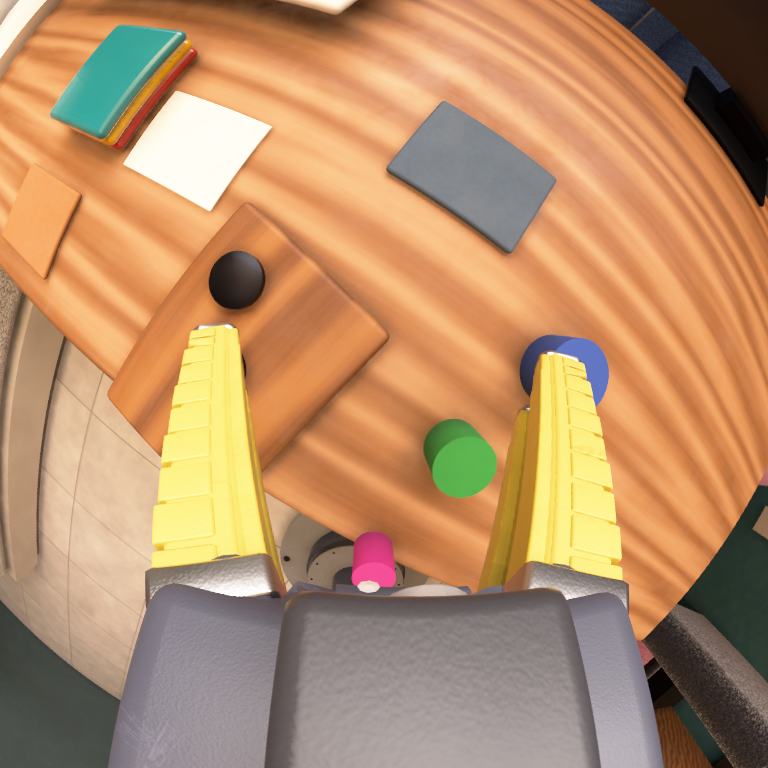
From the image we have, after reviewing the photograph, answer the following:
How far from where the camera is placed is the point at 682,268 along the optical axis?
26.0cm

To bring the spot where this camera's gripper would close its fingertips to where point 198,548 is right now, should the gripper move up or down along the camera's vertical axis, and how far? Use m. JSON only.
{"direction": "down", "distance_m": 0.033}

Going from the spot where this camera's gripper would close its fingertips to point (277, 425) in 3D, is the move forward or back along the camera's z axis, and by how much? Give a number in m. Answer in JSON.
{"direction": "forward", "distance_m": 0.115}

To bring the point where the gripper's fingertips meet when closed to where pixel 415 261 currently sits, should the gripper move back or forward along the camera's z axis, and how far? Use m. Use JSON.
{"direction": "forward", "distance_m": 0.108}

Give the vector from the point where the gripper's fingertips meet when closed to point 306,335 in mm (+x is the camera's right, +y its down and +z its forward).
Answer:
(-59, -33, 103)

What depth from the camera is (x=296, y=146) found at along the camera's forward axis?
0.763 ft

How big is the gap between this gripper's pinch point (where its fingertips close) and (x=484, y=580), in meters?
0.088

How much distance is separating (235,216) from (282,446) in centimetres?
18.5

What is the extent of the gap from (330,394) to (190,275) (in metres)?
0.148

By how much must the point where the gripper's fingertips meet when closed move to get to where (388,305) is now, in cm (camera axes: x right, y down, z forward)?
(0.2, -5.7, 11.3)

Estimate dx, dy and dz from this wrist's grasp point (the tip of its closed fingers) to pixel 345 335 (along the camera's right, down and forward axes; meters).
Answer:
(-0.030, -0.033, 0.105)

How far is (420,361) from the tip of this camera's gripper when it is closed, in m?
0.126

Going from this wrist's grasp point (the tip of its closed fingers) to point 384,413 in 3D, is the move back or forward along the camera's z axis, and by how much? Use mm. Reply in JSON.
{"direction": "forward", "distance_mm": 129}

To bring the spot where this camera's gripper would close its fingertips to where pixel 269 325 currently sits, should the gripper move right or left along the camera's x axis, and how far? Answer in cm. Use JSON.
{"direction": "left", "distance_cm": 8.7}

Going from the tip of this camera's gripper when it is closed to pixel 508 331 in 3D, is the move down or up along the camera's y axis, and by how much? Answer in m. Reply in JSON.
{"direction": "up", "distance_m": 0.040}

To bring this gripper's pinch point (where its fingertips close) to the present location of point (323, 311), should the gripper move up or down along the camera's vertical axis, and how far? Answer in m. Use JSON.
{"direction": "up", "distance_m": 0.050}

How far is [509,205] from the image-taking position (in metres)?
0.240

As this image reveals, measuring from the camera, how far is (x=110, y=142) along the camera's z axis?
19.6 centimetres

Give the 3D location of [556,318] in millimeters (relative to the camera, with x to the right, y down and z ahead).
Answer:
(146, -55, 266)

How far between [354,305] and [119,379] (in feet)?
0.726
